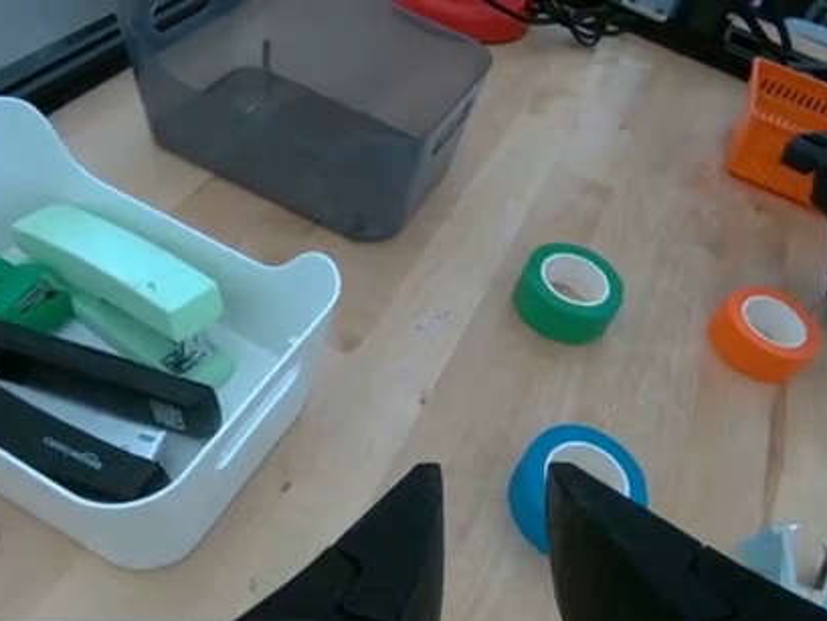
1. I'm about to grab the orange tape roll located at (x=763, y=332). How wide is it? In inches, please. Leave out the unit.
2.3
